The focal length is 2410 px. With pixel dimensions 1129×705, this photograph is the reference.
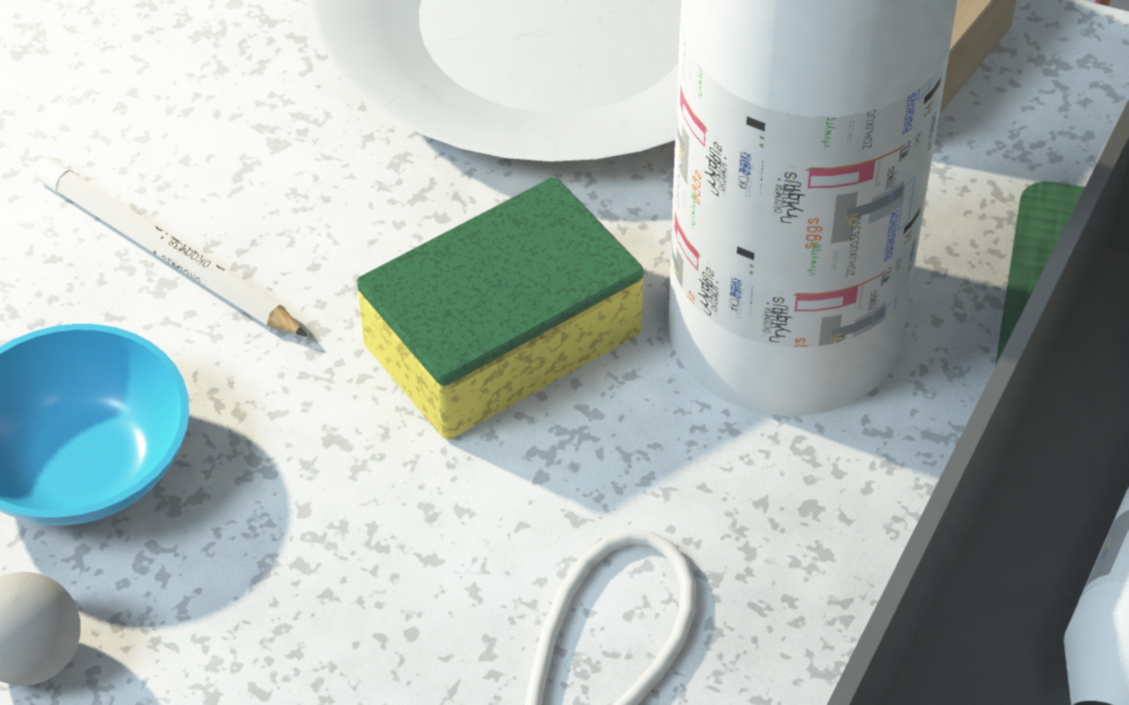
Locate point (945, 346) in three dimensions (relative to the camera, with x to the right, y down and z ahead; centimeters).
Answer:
(14.2, -0.2, 90.0)

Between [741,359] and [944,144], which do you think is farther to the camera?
[944,144]

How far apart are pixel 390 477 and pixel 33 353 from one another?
0.137 meters

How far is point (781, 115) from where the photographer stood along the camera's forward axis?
0.762 meters

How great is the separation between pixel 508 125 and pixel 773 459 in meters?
0.185

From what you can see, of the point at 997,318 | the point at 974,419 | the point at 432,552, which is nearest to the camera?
the point at 974,419

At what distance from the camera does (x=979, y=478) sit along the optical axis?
0.814 m

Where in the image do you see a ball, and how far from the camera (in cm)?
(35, 628), 78.5 cm

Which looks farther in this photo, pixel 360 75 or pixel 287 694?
pixel 360 75

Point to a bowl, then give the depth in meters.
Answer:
[85,422], 0.875 meters

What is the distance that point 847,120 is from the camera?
29.97 inches

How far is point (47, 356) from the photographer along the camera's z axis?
87.4 cm

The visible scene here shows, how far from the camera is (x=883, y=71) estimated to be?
749mm

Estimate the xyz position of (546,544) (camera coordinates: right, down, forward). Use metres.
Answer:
(-0.006, 0.067, 0.845)

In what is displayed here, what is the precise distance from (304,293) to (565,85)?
0.479 ft

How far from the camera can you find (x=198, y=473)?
0.865m

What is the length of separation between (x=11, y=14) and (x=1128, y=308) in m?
0.475

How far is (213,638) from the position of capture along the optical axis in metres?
0.822

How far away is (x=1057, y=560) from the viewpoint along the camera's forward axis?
32.82 inches
